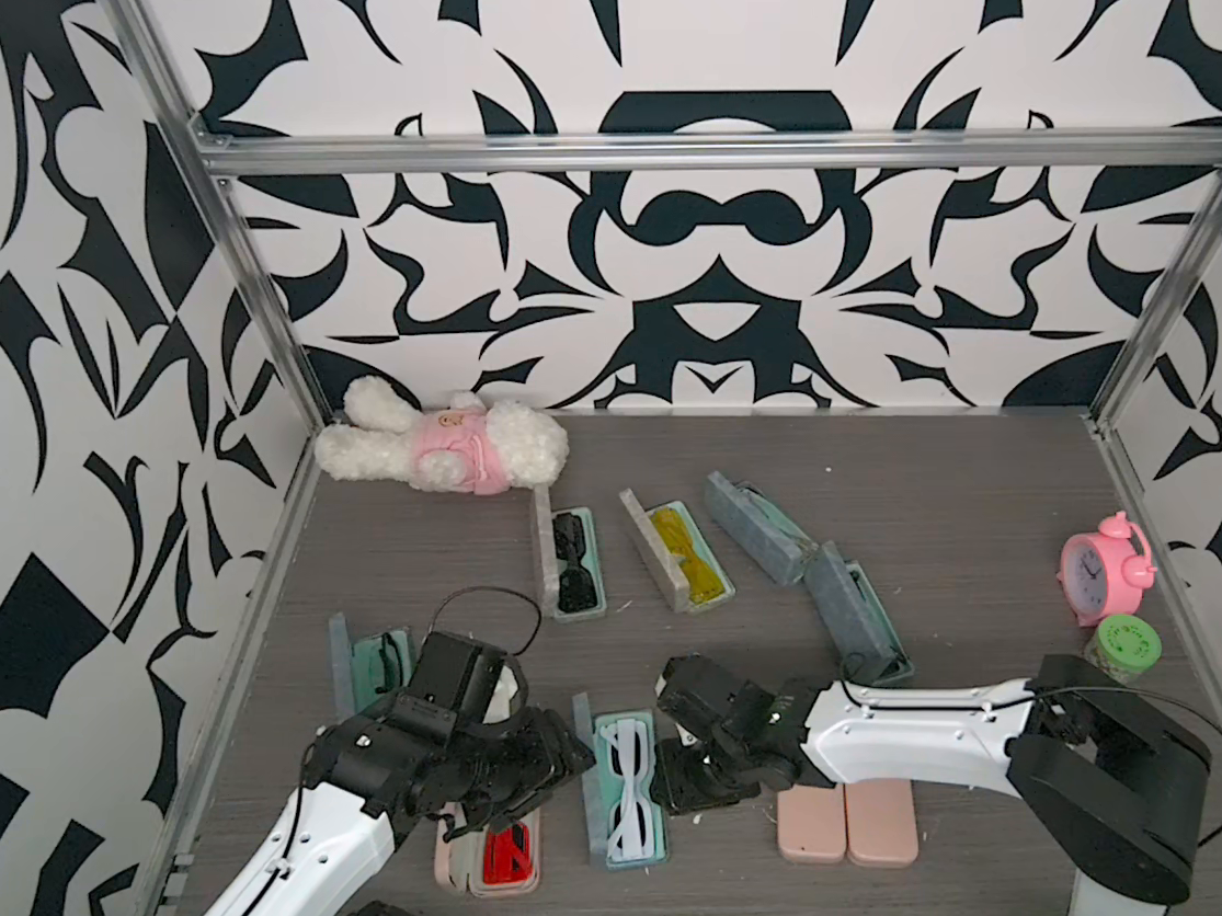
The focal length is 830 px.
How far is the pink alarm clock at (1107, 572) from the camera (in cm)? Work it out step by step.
Physical size ~ 12.4 cm
Edge pixels: (1062, 595), (1152, 550)
Size in the image = sqrt((1152 - 1062)**2 + (595 - 550)**2) = 101 px
Depth = focal length * physical size / size in the image = 830 * 12.4 / 101 = 101.9 cm
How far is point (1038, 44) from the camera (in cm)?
87.6
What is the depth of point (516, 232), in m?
1.041
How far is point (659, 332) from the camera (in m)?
1.158
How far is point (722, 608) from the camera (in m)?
1.017
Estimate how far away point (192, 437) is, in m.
0.971
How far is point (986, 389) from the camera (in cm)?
124.9
